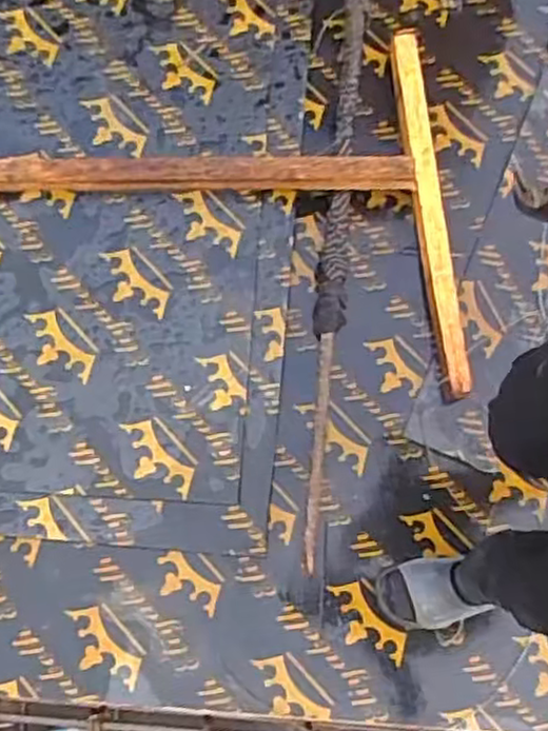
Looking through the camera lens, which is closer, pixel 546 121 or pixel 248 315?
pixel 248 315

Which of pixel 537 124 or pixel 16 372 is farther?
pixel 537 124

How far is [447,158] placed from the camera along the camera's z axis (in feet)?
4.974

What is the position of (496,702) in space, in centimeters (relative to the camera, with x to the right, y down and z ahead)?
(37.5, 57.2, 119.1)

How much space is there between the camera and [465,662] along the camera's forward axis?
1.217 metres

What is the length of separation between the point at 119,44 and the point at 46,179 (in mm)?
344

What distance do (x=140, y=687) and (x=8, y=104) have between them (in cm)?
114.9

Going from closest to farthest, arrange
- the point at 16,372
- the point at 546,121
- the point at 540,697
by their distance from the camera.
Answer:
the point at 540,697 → the point at 16,372 → the point at 546,121

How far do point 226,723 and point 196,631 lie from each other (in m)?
0.165

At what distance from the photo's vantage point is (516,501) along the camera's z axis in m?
1.300

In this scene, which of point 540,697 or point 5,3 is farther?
point 5,3

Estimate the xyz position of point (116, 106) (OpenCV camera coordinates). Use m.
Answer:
(-0.309, -0.497, 1.539)

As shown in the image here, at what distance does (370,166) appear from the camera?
1423 mm

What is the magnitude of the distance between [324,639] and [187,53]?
1.172 meters

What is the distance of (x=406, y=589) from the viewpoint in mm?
1241

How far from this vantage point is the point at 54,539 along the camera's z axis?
128.0 cm

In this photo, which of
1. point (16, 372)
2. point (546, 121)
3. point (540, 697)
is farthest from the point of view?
point (546, 121)

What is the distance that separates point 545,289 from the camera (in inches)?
55.90

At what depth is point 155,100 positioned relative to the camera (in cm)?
153.8

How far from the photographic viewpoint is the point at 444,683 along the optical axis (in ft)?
3.960

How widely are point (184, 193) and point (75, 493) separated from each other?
0.603m

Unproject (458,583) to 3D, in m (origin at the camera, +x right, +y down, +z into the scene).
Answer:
(0.306, 0.367, 1.193)

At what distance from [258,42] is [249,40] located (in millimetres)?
19
